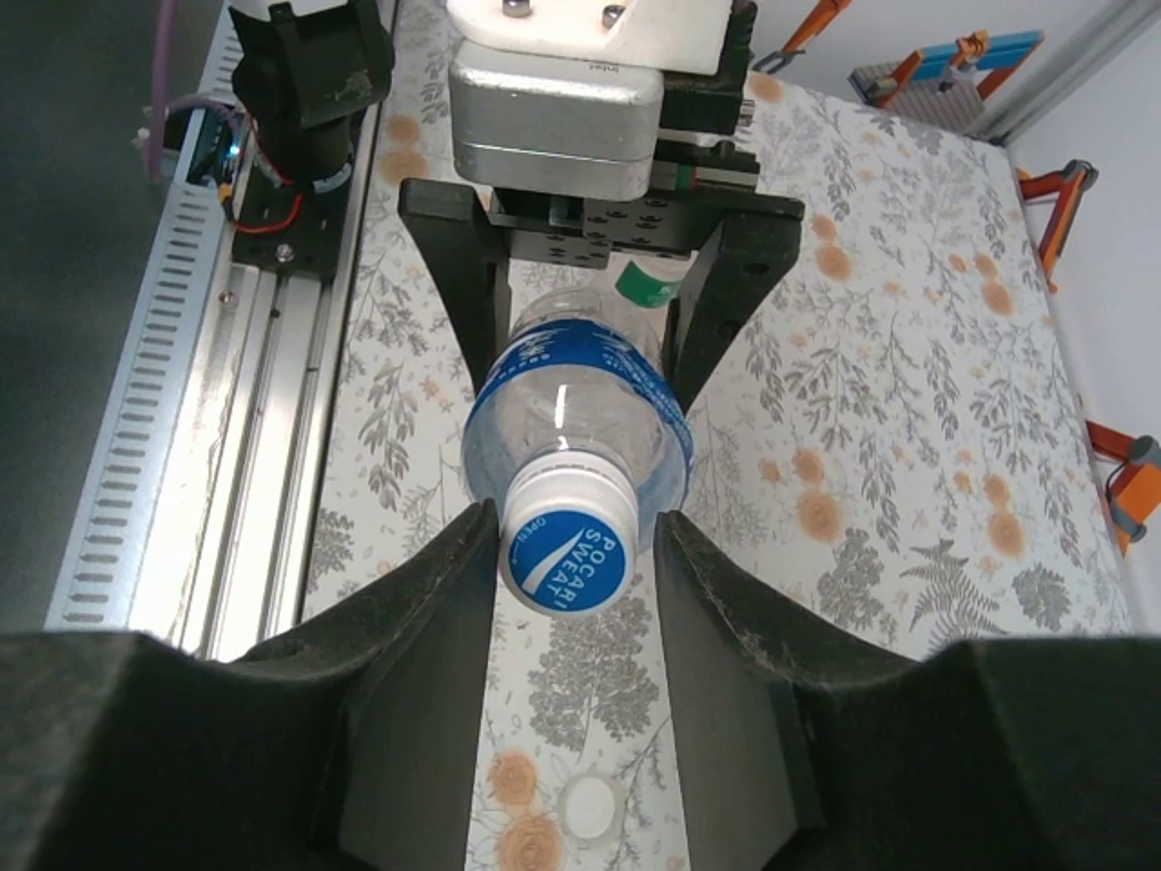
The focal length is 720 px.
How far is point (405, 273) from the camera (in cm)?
54.1
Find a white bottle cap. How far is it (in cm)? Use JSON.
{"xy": [570, 507], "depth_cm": 14.4}
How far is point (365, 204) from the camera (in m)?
0.551
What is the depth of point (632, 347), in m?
0.203
